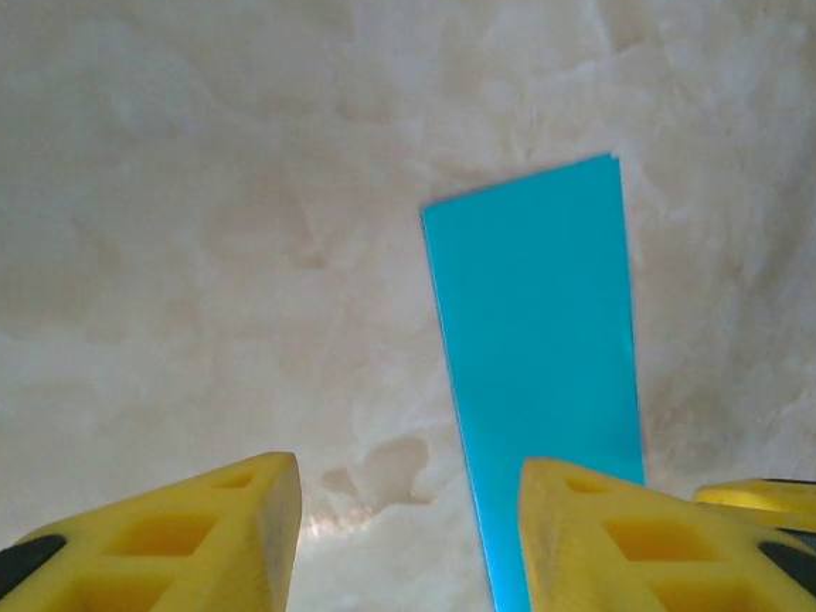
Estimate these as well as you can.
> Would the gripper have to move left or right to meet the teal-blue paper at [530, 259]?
right
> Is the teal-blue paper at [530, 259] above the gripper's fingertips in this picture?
yes
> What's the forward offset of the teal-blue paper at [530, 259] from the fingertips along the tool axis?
12.1 cm
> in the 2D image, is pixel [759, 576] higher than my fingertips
no
